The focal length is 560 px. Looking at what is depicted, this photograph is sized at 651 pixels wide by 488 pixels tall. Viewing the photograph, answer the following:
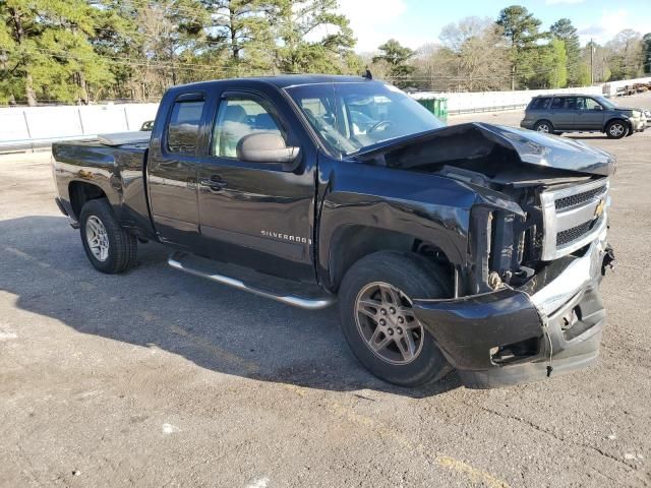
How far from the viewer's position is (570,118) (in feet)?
68.2

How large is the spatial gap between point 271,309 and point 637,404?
2888 mm

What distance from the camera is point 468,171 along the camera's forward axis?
319cm

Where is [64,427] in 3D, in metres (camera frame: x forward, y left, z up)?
(3.26, 1.53, -1.07)

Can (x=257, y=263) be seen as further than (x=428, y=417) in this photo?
Yes

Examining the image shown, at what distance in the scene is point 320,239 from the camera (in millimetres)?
3748

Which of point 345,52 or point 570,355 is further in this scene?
point 345,52

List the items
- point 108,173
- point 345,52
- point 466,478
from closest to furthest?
point 466,478 < point 108,173 < point 345,52

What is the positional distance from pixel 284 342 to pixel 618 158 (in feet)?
45.9

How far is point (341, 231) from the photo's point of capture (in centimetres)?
362

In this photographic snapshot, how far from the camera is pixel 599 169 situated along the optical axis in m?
3.34

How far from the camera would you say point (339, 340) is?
4.30 m

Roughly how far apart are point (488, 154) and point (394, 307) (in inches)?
42.1

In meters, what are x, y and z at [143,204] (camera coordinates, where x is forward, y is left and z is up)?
(5.30, 1.73, 0.37)

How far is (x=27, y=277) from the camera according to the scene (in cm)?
621

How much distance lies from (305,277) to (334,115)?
47.6 inches

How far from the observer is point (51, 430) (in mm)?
3230

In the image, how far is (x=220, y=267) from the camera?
17.9ft

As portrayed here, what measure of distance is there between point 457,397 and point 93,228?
447cm

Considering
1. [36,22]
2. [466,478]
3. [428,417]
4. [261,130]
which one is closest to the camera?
[466,478]

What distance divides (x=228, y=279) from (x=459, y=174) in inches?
84.1

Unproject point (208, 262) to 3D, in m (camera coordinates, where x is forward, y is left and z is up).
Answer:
(5.88, 1.24, -0.20)

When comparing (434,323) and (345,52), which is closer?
(434,323)
